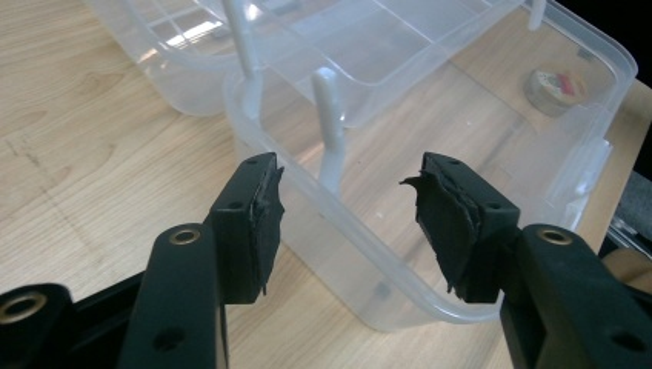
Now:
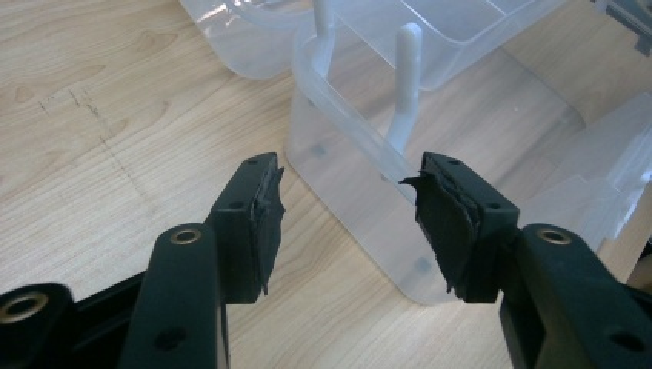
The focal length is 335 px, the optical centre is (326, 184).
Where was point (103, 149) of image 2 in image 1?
[45, 200]
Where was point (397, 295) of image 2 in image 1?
[357, 325]
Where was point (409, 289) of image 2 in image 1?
[370, 317]
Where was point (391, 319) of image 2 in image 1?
[352, 349]
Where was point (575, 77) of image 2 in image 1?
[525, 87]
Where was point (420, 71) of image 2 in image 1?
[341, 112]
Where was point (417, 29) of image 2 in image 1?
[330, 74]
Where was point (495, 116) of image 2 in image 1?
[449, 131]
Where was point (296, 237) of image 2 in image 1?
hidden
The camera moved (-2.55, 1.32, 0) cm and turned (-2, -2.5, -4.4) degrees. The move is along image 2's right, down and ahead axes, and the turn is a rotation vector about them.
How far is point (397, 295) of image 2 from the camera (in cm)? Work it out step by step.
Same point in image 1: (357, 325)
Lens distortion: small
Corrected for the turn = (357, 325) rotated by (2, 2.5, 4.4) degrees = (361, 314)
Parallax in x = 361 − 397 = -36 px
Pixels from centre = 361 − 326 = 35 px
Depth = (focal length × move right − pixels from centre × move ahead) / parallax = (335 × (-2.55) − 35 × 0) / (-36) = (-854.25 − 0) / (-36) = -854.25 / (-36) = 23.7 cm
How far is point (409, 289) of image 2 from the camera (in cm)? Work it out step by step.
Same point in image 1: (370, 317)
Lens distortion: small
Corrected for the turn = (370, 317) rotated by (2, 2.5, 4.4) degrees = (374, 308)
Parallax in x = 374 − 409 = -35 px
Pixels from centre = 374 − 326 = 48 px
Depth = (focal length × move right − pixels from centre × move ahead) / parallax = (335 × (-2.55) − 48 × 0) / (-35) = (-854.25 − 0) / (-35) = -854.25 / (-35) = 24.4 cm
